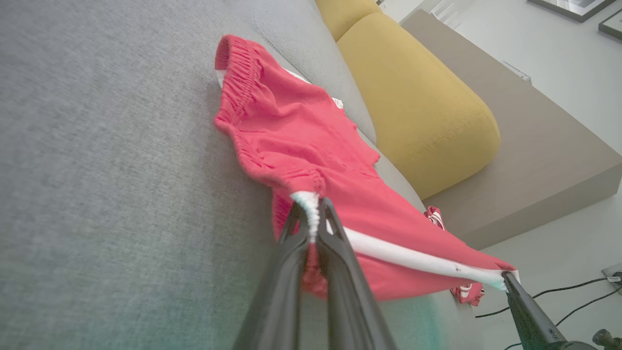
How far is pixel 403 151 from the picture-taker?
818mm

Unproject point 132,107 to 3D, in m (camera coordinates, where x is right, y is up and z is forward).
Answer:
(-0.096, 0.042, 0.125)

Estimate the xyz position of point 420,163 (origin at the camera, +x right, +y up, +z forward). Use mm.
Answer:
(375, 79, 812)

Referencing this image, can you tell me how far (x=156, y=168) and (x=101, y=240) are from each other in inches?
1.66

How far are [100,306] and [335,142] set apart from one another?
18.3cm

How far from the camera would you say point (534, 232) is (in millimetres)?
902

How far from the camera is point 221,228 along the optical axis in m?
0.135

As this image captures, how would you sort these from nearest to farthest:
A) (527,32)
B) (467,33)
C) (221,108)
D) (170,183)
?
(170,183) → (221,108) → (527,32) → (467,33)

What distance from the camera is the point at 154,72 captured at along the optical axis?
0.146 metres

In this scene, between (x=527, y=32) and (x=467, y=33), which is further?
(x=467, y=33)

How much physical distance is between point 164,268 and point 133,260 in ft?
0.043

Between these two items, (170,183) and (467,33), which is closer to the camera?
(170,183)

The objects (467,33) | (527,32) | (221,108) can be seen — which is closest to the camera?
(221,108)

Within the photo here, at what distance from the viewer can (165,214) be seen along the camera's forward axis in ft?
0.380

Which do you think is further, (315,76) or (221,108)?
(315,76)

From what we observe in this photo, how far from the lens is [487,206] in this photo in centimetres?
83.2

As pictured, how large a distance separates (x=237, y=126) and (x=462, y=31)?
203.5 centimetres

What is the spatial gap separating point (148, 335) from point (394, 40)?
4.407ft

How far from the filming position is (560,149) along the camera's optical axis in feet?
2.466

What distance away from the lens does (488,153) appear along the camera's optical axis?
2.668ft

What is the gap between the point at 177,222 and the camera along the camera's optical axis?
0.119m

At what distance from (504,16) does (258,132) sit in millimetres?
2008

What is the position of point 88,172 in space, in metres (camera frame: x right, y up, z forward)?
(-0.096, 0.006, 0.099)
